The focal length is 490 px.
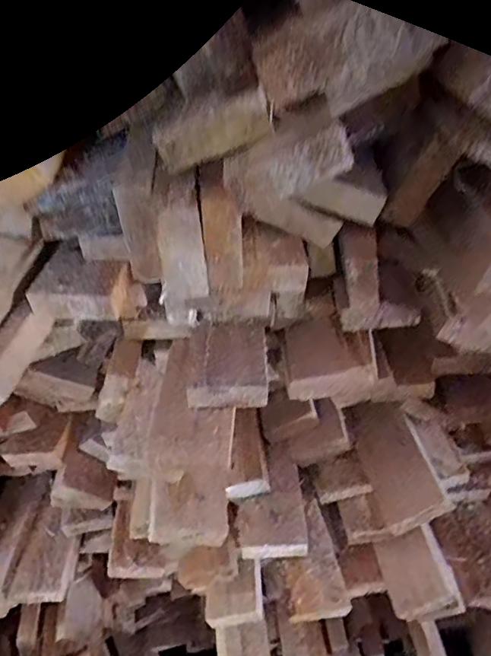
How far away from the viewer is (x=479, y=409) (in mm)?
438

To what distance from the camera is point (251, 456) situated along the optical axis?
0.413 m

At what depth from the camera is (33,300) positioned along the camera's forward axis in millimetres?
291

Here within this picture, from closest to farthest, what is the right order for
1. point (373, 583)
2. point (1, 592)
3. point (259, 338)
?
1. point (259, 338)
2. point (373, 583)
3. point (1, 592)

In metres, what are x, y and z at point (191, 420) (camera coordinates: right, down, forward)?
(-0.035, 0.059, 0.313)

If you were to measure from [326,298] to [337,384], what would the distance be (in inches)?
2.65

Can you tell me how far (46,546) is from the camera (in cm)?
52.6

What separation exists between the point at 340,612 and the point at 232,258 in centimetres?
29.4

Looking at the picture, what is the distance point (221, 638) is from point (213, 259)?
0.426 metres

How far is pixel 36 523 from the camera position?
54.8 centimetres

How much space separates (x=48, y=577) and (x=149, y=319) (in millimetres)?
323

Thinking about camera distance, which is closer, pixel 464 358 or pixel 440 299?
pixel 440 299

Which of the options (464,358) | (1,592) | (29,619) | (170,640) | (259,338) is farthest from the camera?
(170,640)

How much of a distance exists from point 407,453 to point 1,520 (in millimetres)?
449

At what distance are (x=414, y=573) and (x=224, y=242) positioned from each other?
0.338m

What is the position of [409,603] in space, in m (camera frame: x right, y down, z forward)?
(0.134, 0.225, 0.402)

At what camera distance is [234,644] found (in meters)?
0.496

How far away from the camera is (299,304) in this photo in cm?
34.3

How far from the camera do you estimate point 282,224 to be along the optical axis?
0.294 metres

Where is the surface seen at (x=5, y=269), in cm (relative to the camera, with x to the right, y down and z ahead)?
(-12.9, -3.1, 26.5)

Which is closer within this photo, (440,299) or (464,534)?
(440,299)

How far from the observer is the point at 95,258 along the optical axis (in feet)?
1.012

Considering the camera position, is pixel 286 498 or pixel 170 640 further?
pixel 170 640
